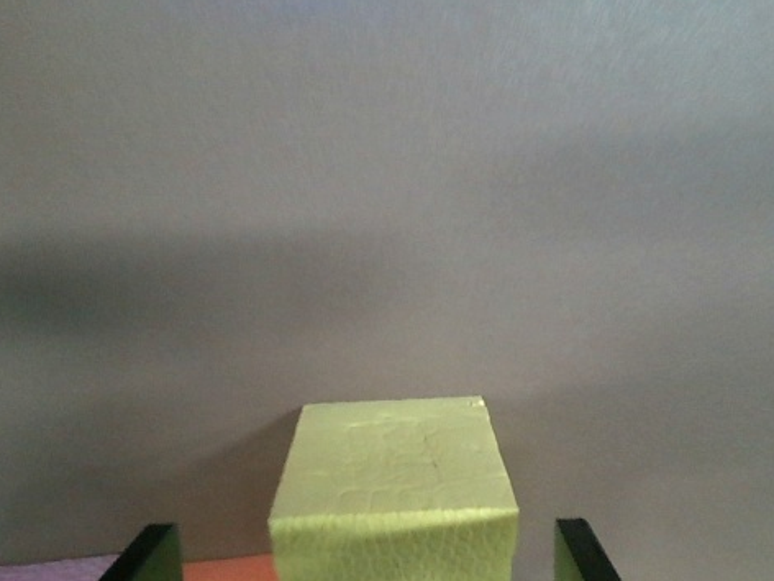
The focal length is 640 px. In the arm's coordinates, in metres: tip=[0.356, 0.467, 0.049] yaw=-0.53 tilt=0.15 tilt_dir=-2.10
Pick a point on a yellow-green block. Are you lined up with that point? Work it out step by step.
Yellow-green block: at (394, 540)
Spot straight below the gripper: (370, 529)
Gap right in the picture ≈ 0.006 m
Gap up in the picture ≈ 0.009 m
Picture right, in the arm's axes = (cos(yaw), sin(yaw)) = (cos(-0.53), sin(-0.53)) = (0.863, -0.506)
Picture up, in the arm's axes = (-sin(yaw), cos(yaw)) = (0.506, 0.863)
Move = gap right × picture right + gap up × picture up = 0.006 × (0.863, -0.506) + 0.009 × (0.506, 0.863) = (0.010, 0.005) m
Target = tip + move = (0.356, 0.467) + (0.010, 0.005) = (0.366, 0.472) m
Distance to move = √(0.010² + 0.005²) = 0.011 m
Lined up (within 0.02 m)? 0.011 < 0.02, so yes
